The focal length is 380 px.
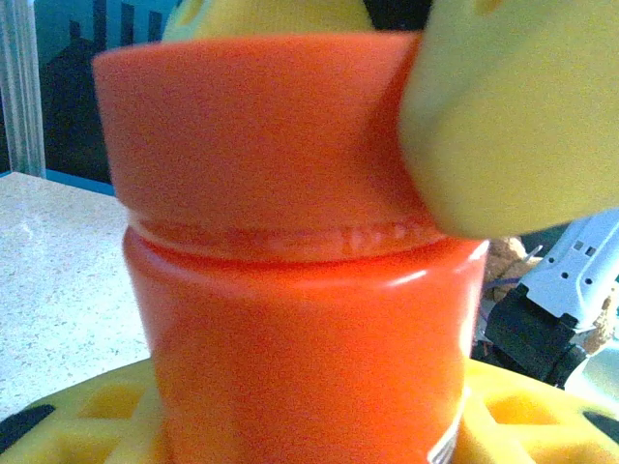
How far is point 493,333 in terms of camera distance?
39.6 cm

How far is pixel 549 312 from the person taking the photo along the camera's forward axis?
0.356m

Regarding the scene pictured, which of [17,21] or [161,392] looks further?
[17,21]

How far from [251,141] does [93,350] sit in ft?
1.357

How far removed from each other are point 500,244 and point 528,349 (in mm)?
267

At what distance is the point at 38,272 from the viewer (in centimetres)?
44.8

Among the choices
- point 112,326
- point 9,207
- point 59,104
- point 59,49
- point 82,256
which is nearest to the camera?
point 112,326

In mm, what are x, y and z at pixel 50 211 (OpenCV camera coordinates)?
(-393, -31, 566)

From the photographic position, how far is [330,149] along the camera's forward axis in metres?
0.039

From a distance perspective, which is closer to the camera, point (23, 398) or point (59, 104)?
point (23, 398)

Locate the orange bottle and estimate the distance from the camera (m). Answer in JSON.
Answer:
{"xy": [309, 359], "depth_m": 0.045}

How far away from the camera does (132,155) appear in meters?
0.045

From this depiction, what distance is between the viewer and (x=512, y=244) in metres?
0.597

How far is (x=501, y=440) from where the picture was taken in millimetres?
55

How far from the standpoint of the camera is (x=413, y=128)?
1.45 inches

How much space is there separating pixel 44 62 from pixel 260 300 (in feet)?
2.515

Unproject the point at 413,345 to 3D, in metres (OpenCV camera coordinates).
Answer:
(0.013, 0.014, 0.048)

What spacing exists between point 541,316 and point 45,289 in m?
0.530
